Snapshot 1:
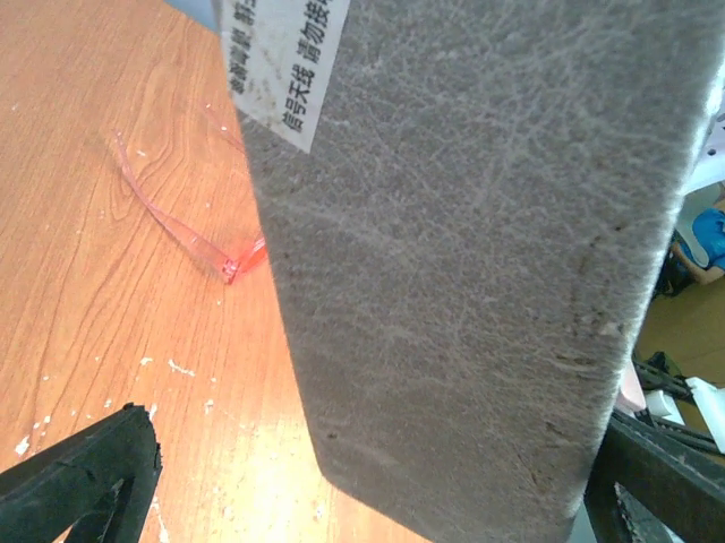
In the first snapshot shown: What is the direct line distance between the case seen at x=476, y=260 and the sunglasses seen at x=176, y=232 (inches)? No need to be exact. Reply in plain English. The direct distance between the case seen at x=476, y=260 and the sunglasses seen at x=176, y=232 works out to 13 in.
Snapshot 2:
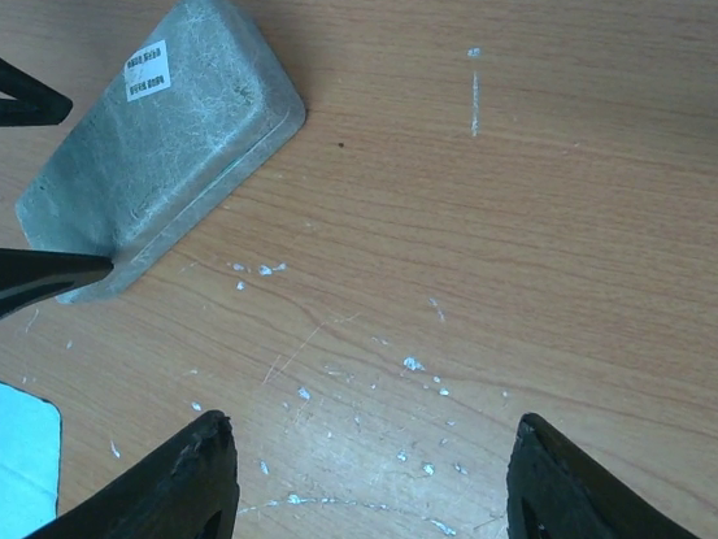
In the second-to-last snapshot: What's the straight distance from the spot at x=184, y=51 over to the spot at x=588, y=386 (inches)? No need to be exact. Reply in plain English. From the spot at x=184, y=51 to the spot at x=588, y=386 it is 21 in.
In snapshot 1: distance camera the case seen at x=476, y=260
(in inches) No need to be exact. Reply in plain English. The z-distance from the camera to the case seen at x=476, y=260 is 3 in.
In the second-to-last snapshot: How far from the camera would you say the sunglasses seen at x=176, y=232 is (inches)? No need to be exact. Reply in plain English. The sunglasses seen at x=176, y=232 sits 14 in from the camera.
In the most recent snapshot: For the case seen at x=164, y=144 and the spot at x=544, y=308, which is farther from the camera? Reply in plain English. Comparing how far the case seen at x=164, y=144 and the spot at x=544, y=308 are from the camera, the farther is the case seen at x=164, y=144.
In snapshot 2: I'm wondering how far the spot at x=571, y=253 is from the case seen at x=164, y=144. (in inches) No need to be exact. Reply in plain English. Going straight from the case seen at x=164, y=144 to the spot at x=571, y=253 covers 7 in.
